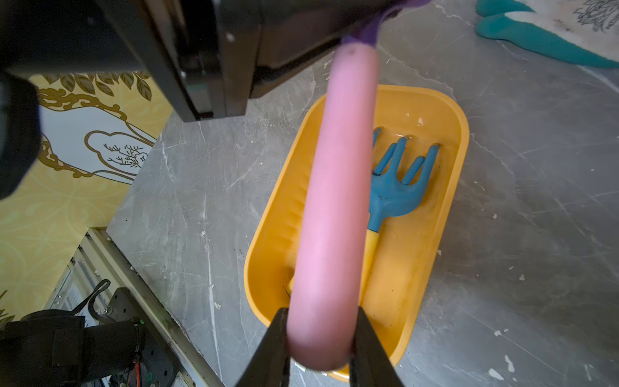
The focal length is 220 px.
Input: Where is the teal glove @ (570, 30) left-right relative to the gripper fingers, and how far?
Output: The lateral move that lines the hand up with the teal glove @ (570, 30) is 25.6 centimetres to the right.
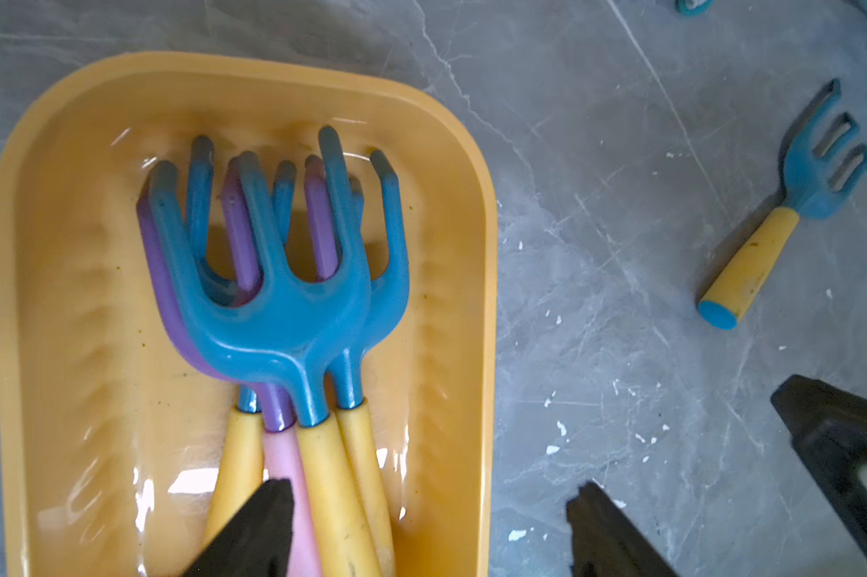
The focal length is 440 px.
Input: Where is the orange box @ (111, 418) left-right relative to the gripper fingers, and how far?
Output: The lateral move that lines the hand up with the orange box @ (111, 418) is 13.3 centimetres to the left.
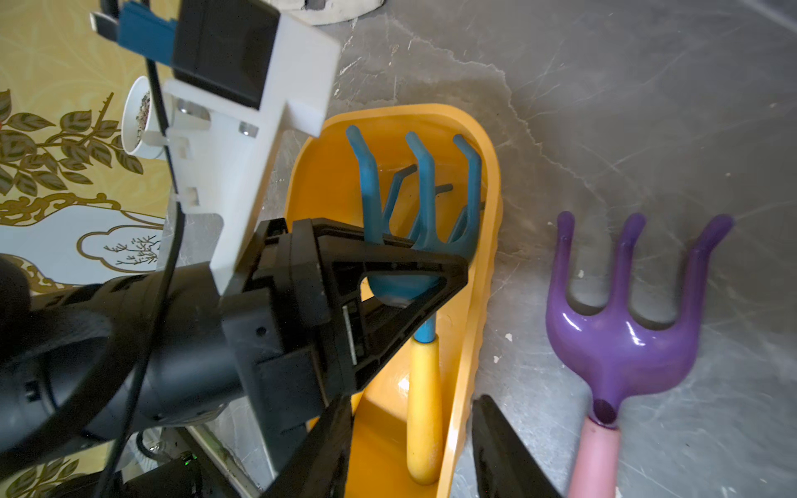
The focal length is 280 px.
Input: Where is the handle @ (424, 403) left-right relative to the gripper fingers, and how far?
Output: The lateral move that lines the hand up with the handle @ (424, 403) is 1.0 centimetres to the right.
